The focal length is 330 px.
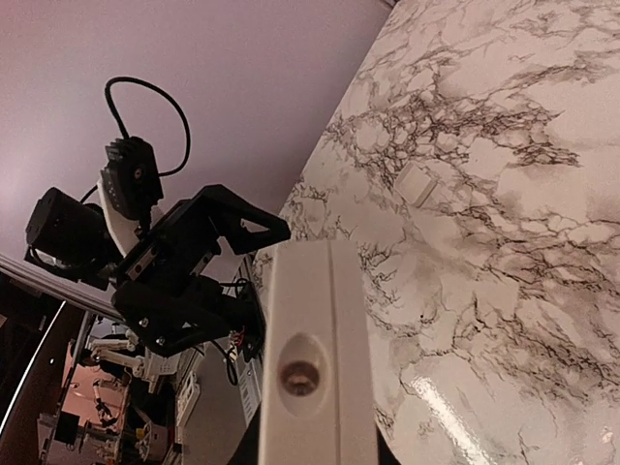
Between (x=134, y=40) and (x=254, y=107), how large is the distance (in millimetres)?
311

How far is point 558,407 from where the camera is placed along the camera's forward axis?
143 mm

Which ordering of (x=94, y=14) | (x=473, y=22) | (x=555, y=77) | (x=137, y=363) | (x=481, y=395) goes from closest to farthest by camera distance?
(x=481, y=395) < (x=555, y=77) < (x=473, y=22) < (x=94, y=14) < (x=137, y=363)

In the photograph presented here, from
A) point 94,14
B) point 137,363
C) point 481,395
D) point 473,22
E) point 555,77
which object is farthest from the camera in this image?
point 137,363

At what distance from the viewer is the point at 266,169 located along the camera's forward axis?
0.735 metres

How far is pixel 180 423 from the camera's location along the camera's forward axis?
75.8 centimetres

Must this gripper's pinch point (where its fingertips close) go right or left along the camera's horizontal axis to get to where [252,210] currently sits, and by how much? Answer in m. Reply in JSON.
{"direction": "left", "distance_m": 0.042}

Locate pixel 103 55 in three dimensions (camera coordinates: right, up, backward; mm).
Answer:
(-426, 373, -560)

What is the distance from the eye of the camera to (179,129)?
658 millimetres

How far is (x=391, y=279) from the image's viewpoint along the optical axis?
33.7 centimetres

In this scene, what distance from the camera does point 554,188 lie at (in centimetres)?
20.3

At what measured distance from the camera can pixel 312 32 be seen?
66.6 centimetres

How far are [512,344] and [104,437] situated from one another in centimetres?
345.1

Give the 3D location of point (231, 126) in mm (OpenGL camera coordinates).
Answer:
(-154, 224, -686)

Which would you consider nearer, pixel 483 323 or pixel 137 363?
pixel 483 323

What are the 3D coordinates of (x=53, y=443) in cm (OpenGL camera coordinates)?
(-245.3, -210.1, -218.1)

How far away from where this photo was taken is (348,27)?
0.681m

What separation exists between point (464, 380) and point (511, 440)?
0.205ft

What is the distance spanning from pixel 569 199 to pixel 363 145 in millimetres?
349

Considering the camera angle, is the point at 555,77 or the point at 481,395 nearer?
the point at 481,395

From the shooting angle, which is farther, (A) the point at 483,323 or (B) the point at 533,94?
(B) the point at 533,94

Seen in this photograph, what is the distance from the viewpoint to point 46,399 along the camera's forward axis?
330.1 centimetres

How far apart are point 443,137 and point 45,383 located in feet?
17.738

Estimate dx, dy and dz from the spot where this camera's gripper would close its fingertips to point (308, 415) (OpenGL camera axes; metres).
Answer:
(-0.001, 0.027, 0.055)

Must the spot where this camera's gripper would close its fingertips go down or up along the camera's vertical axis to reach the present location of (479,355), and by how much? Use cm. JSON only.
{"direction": "down", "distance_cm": 4.1}

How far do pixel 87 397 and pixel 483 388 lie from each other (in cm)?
408.0

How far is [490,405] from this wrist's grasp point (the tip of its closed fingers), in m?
0.174
